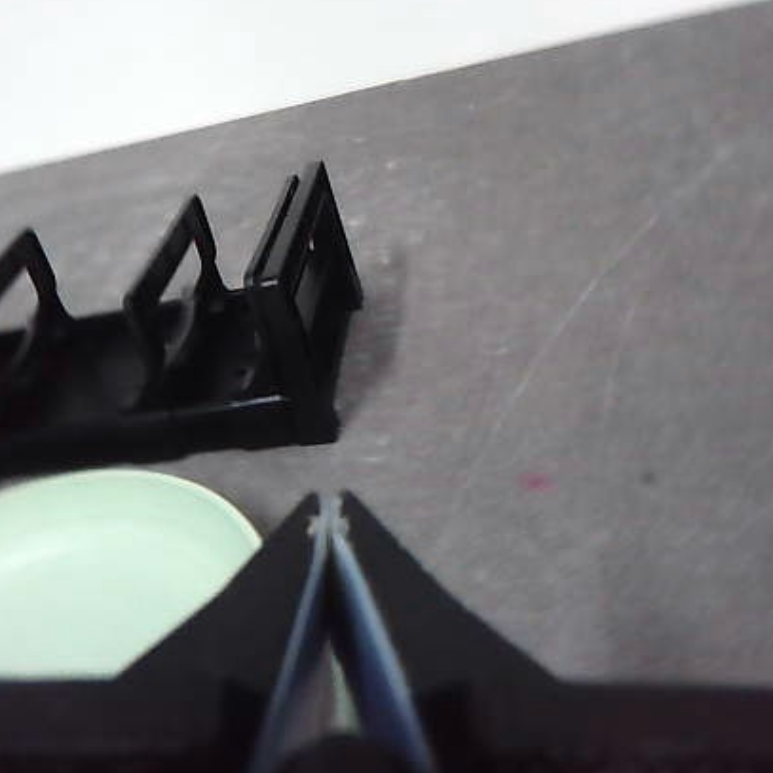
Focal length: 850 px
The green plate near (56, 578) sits 231 millimetres from the gripper's fingertips.
